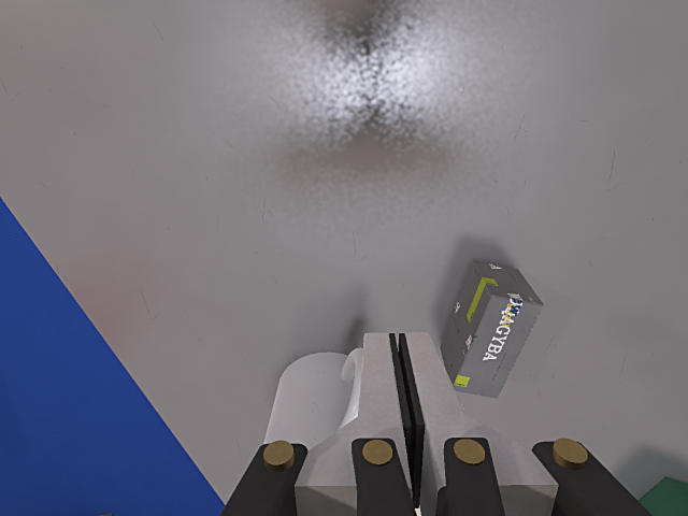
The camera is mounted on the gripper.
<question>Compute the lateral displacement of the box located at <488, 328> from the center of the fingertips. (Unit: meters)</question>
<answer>right 0.067</answer>
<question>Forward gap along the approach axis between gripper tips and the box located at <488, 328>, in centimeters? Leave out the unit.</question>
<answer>11.4</answer>
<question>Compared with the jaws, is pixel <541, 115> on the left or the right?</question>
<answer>right</answer>
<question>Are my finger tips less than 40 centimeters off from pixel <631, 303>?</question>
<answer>Yes</answer>
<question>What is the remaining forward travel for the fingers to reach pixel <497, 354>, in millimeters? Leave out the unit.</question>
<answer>115</answer>
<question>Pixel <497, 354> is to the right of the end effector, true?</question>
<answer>Yes</answer>
